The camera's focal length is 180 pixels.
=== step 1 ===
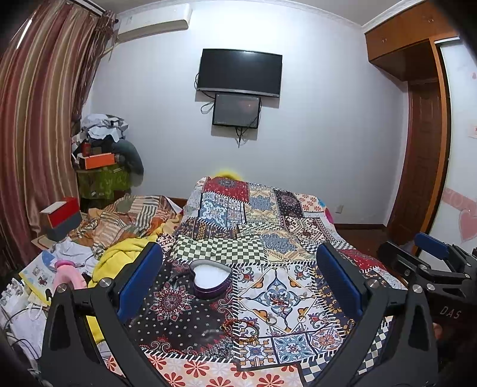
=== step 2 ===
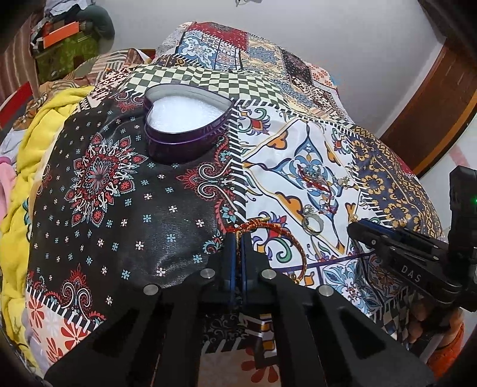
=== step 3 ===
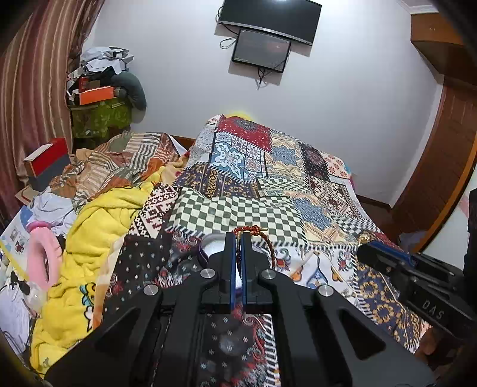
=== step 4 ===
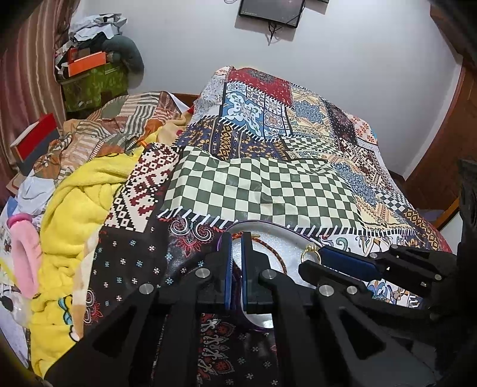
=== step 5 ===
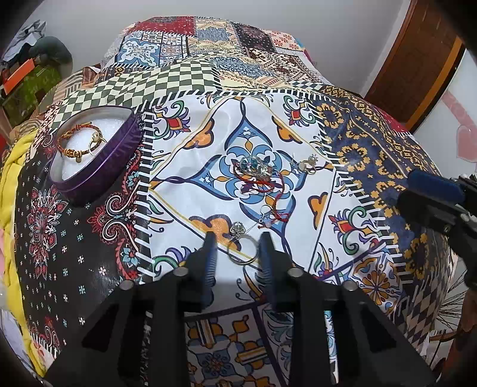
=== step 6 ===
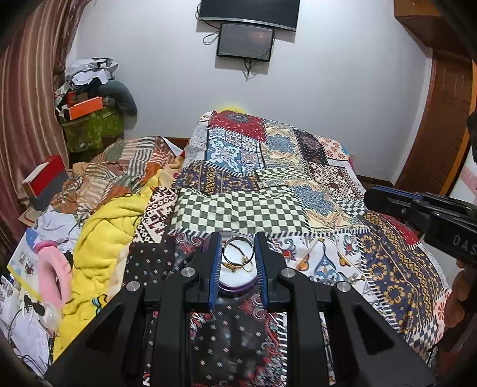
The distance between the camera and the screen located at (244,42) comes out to three feet.
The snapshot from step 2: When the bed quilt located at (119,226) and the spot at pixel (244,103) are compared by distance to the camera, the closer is the bed quilt located at (119,226).
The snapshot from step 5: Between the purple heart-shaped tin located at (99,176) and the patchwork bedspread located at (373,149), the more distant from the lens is the patchwork bedspread.
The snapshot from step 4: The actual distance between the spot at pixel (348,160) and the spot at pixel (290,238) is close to one foot.
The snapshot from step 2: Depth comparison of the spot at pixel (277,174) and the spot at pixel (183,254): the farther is the spot at pixel (277,174).
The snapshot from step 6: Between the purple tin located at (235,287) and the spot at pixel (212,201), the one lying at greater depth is the spot at pixel (212,201).
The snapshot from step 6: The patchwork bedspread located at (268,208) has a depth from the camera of one foot.
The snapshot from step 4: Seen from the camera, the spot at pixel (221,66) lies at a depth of four feet.
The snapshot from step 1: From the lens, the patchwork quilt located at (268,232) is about two feet away.
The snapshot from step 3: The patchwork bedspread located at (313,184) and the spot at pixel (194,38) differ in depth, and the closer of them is the patchwork bedspread located at (313,184).
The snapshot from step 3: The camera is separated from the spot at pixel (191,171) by two feet.
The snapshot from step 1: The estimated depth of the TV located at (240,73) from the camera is four feet.
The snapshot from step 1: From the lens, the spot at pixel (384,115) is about five feet away.
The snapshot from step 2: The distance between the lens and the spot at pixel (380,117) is five feet.
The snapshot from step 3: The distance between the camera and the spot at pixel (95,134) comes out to three feet.
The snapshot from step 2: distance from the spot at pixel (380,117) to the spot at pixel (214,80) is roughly eight feet
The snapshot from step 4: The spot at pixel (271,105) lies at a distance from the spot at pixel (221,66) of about three feet.
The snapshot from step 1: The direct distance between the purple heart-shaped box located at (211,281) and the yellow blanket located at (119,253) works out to one foot.
